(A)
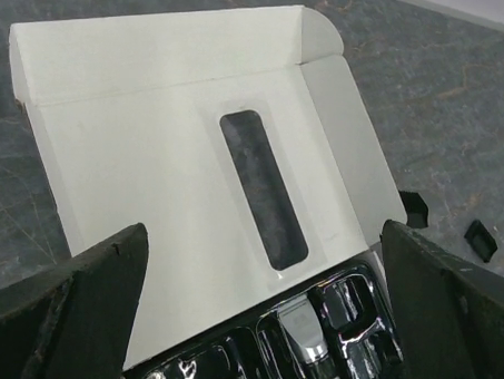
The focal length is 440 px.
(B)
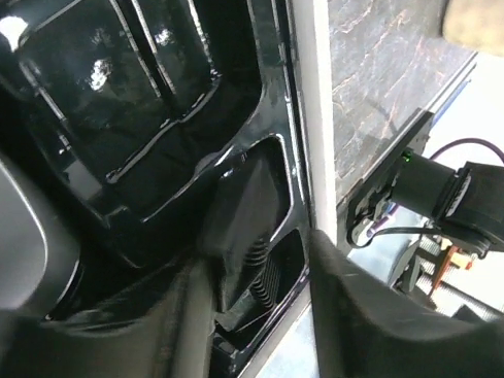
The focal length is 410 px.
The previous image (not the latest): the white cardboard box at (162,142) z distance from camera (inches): 14.7
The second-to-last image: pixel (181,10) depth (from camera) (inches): 19.6
